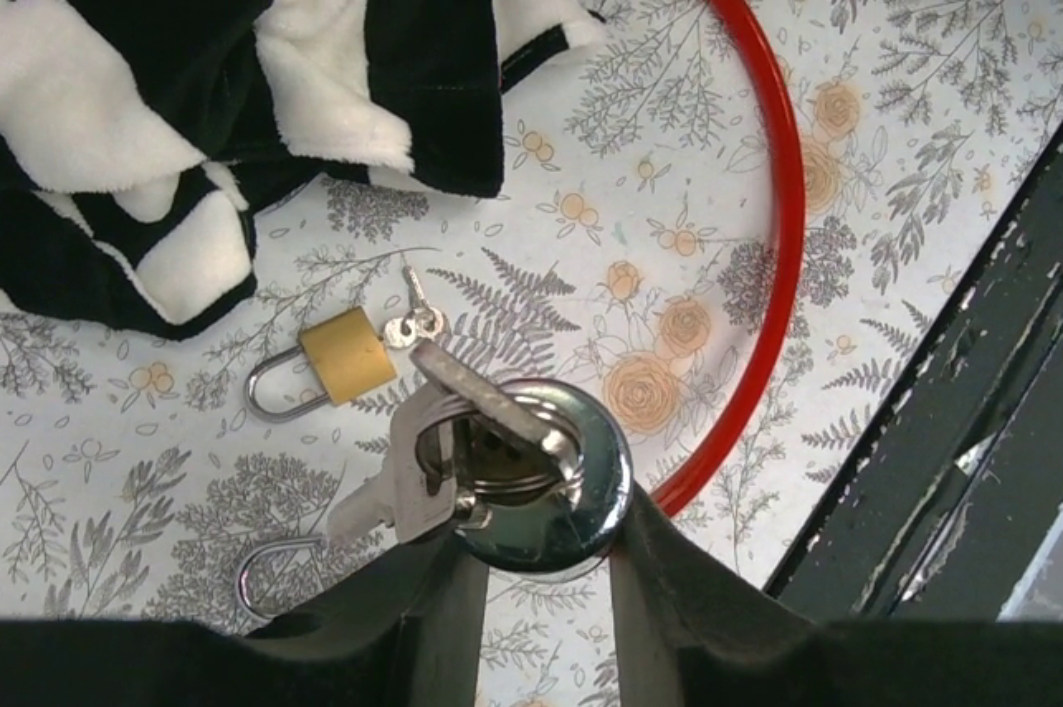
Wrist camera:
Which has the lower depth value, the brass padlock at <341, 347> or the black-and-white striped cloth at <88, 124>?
the black-and-white striped cloth
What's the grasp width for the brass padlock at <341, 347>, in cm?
approximately 3.1 centimetres
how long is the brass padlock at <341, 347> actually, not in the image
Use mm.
approximately 68 millimetres
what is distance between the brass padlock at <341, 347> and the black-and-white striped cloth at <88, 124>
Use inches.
approximately 4.9 inches
